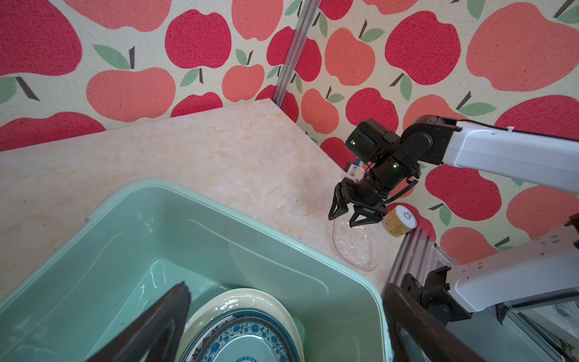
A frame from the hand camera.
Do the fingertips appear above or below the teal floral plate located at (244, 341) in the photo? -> In the photo, the fingertips are above the teal floral plate located at (244, 341).
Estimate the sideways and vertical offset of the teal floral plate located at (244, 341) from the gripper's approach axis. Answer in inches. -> The gripper should go 2.4 inches to the left and 9.9 inches down.
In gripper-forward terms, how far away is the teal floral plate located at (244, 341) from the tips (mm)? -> Roughly 103 millimeters ahead of the tips.
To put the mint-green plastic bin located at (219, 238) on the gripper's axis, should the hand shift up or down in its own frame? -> Go down.
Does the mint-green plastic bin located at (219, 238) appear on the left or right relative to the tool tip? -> Left, no doubt.
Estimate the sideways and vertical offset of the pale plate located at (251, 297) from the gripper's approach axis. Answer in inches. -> The in-plane displacement from the gripper axis to the pale plate located at (251, 297) amounts to 2.4 inches to the left and 9.5 inches down.
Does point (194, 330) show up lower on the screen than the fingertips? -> Yes.
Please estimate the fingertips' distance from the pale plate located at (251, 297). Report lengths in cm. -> The gap is 29.7 centimeters.
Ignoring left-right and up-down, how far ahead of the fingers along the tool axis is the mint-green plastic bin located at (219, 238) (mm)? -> 161 millimeters ahead.
